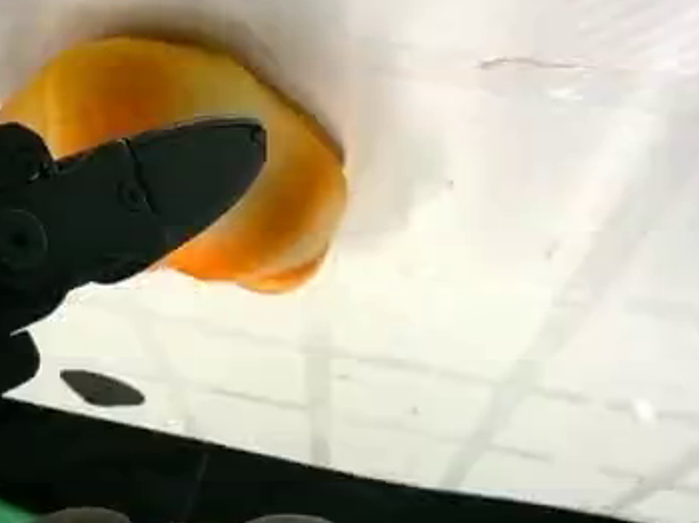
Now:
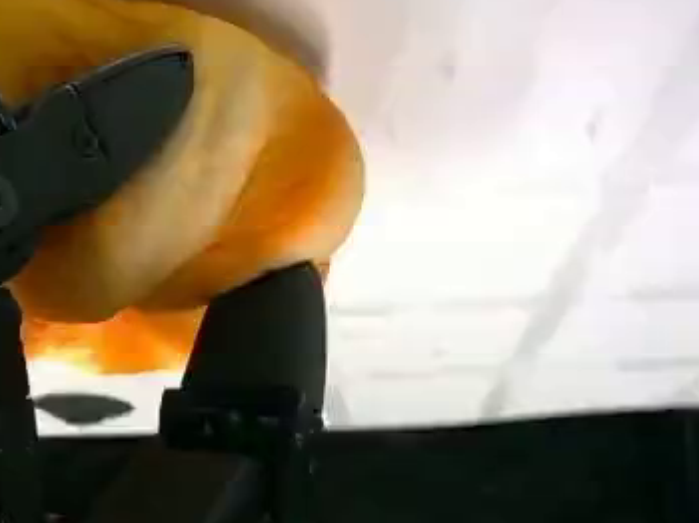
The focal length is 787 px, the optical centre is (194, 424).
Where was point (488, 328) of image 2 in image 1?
[455, 399]
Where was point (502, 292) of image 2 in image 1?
[470, 369]
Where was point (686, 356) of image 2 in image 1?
[618, 467]
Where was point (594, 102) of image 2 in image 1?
[551, 232]
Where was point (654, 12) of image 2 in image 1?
[595, 179]
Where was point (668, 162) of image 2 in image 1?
[605, 292]
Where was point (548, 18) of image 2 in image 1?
[521, 164]
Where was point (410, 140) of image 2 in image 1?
[413, 226]
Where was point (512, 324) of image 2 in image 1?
[475, 400]
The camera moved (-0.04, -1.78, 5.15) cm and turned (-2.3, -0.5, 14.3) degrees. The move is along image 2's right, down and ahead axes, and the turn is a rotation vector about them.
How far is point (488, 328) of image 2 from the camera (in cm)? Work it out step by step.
Match in image 1: (455, 399)
Lens distortion: small
With the camera's turn undone = (455, 399) rotated by (2.3, 0.5, -14.3) degrees = (445, 302)
Shift in x = 445 - 488 = -43 px
Pixels from centre = 445 - 194 = 251 px
Depth = (focal length * move right - pixels from centre * move ahead) / shift = (787 * (-0.04) - 251 * 5.15) / (-43) = (-31.48 - 1292.65) / (-43) = -1324.13 / (-43) = 30.8 cm
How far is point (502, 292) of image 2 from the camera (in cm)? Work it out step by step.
Match in image 1: (470, 369)
Lens distortion: small
With the camera's turn undone = (470, 369) rotated by (2.3, 0.5, -14.3) degrees = (453, 269)
Shift in x = 453 - 502 = -49 px
Pixels from centre = 453 - 194 = 259 px
Depth = (focal length * move right - pixels from centre * move ahead) / shift = (787 * (-0.04) - 259 * 5.15) / (-49) = (-31.48 - 1333.85) / (-49) = -1365.33 / (-49) = 27.9 cm
